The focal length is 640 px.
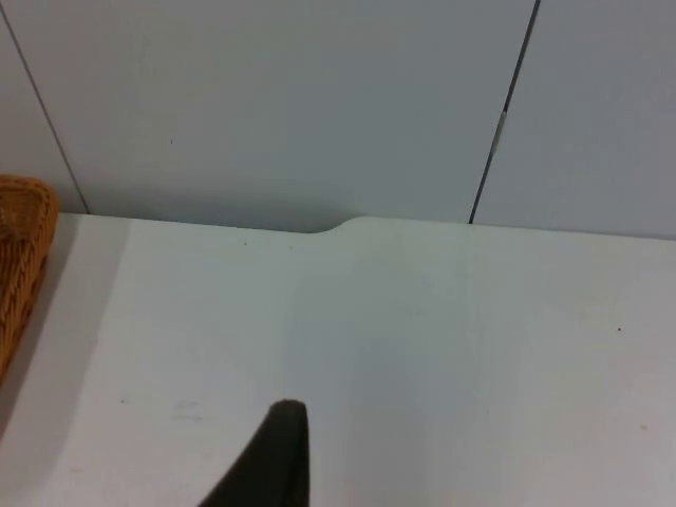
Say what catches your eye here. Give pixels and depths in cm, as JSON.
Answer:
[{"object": "basket", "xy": [20, 265], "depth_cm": 54.5}]

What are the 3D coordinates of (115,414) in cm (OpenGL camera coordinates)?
(-17.9, -11.5, -52.4)

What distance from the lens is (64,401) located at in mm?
530

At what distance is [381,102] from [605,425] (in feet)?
1.05

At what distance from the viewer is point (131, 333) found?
57.1 cm

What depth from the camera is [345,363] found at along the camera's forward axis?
1.826 feet

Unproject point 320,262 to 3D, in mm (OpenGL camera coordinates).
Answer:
(-16, 9, -625)

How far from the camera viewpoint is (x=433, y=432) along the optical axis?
0.52 meters

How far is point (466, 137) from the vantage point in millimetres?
558

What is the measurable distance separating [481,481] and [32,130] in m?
0.50

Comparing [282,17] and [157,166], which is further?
[157,166]

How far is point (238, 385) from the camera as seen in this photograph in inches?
21.36

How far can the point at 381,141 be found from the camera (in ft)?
1.87

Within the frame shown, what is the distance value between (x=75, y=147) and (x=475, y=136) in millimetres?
373

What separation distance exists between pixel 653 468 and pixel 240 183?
437 mm

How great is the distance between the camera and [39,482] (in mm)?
489

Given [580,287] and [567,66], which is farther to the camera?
[580,287]

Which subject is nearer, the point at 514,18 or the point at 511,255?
the point at 514,18
